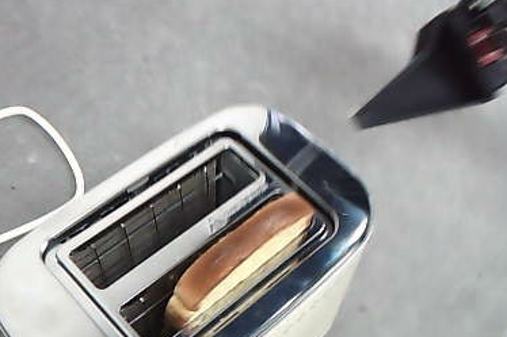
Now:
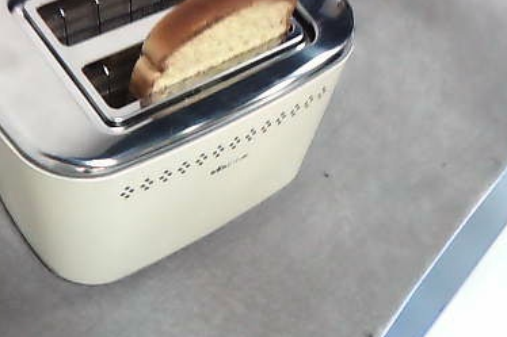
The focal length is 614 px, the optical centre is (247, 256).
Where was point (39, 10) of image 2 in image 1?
[72, 254]
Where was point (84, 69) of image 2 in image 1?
[122, 310]
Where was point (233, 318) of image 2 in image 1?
out of view
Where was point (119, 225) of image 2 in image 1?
out of view
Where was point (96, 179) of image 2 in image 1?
out of view
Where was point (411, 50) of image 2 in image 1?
[425, 159]
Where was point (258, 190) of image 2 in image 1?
out of view
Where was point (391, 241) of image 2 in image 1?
out of view
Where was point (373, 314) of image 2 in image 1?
out of view
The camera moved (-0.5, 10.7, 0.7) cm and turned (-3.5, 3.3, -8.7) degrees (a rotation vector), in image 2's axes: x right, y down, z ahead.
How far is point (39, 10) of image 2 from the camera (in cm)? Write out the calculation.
In image 1: (72, 254)
Lens distortion: small
Without the rotation = (72, 254) rotated by (3.5, -3.3, 8.7) degrees = (38, 186)
Shift in y = 186 - 10 = 176 px
Pixels from centre = 186 - 256 = -70 px
Depth = (focal length · move down - pixels from centre · move ahead) / shift = (614 · 10.7 - (-70) · 0.7) / 176 = (6569.8 - (-49)) / 176 = 6618.8 / 176 = 37.6 cm
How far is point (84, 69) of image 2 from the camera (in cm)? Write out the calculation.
In image 1: (122, 310)
Lens distortion: small
Without the rotation = (122, 310) rotated by (3.5, -3.3, 8.7) degrees = (81, 251)
Shift in y = 251 - 69 = 182 px
Pixels from centre = 251 - 256 = -5 px
Depth = (focal length · move down - pixels from centre · move ahead) / shift = (614 · 10.7 - (-5) · 0.7) / 182 = (6569.8 - (-3.5)) / 182 = 6573.3 / 182 = 36.1 cm
